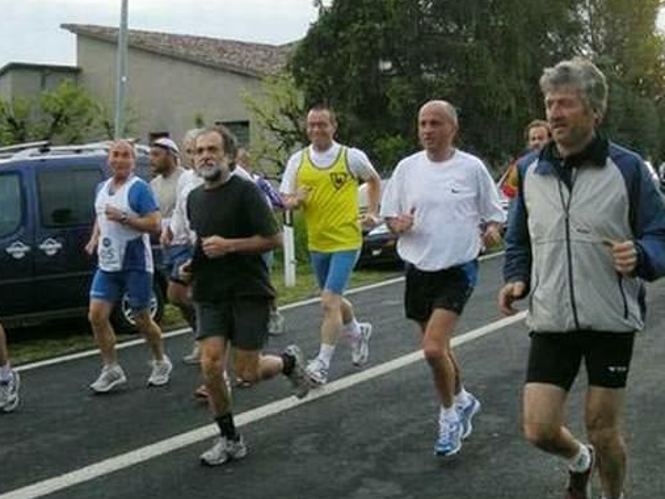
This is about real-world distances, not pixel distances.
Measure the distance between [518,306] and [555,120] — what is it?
8.88 m

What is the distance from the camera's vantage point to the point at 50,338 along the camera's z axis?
11.4m

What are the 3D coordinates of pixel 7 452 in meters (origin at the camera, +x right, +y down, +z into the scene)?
(-1.94, 1.21, 6.61)

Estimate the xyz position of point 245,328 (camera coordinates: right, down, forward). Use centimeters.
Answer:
(-48, 44, 619)

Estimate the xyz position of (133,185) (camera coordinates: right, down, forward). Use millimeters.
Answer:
(-1491, -476, 8332)

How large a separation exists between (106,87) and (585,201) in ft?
135

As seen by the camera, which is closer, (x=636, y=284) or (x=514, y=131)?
(x=636, y=284)

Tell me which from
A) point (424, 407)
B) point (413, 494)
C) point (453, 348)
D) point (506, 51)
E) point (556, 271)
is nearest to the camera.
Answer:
point (556, 271)

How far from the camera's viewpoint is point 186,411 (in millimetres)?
7602

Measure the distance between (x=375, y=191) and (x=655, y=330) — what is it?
3945mm

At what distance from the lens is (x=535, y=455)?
634 cm

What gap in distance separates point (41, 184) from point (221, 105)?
3058 centimetres

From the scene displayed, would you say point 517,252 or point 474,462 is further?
point 474,462

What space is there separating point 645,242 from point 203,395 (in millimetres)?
4240

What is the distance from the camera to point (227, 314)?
20.3 feet

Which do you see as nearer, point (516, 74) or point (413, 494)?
point (413, 494)

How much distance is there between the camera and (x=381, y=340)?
1047cm

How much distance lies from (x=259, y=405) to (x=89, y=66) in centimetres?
3936

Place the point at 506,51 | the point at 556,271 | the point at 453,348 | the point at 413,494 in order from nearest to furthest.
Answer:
1. the point at 556,271
2. the point at 413,494
3. the point at 453,348
4. the point at 506,51

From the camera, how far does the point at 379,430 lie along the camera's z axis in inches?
275

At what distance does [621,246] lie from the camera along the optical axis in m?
4.32

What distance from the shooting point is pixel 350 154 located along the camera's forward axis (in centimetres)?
841

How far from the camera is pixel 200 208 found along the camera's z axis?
20.6ft
